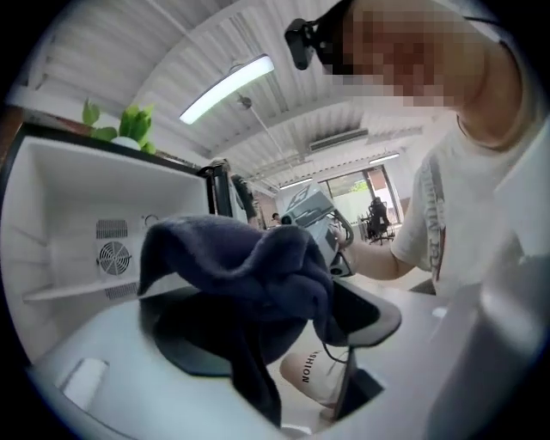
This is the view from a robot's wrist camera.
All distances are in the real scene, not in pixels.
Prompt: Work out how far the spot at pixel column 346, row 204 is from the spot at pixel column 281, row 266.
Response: Around 448 cm.

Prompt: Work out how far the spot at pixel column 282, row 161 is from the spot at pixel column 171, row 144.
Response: Around 264 cm.

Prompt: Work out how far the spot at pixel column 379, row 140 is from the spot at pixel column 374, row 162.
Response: Around 97 cm.

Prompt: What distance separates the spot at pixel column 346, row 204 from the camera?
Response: The spot at pixel column 346, row 204 sits about 394 cm away.

